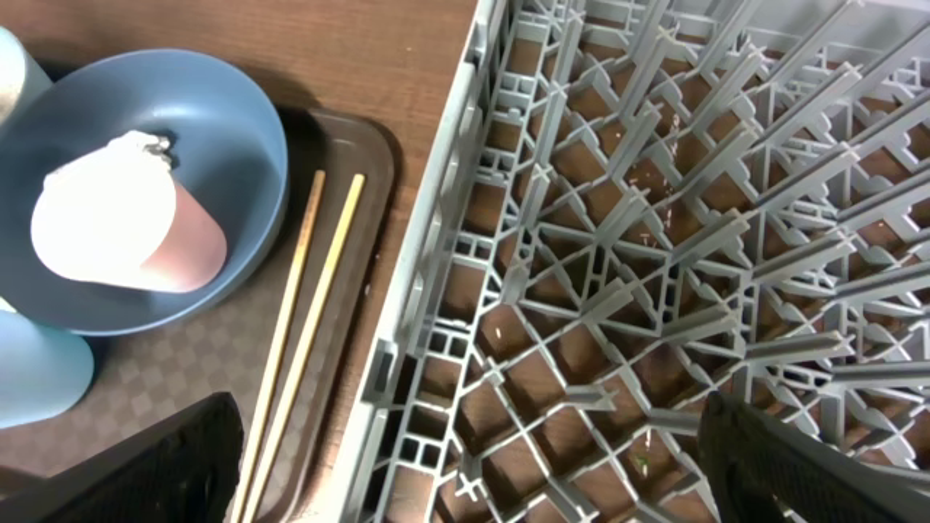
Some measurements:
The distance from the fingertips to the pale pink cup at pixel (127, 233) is 23.8 cm.
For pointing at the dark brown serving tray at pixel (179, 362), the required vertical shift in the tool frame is down.
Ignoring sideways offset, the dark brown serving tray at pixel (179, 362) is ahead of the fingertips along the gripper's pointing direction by 18.5 cm.
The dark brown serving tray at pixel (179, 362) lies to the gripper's left.
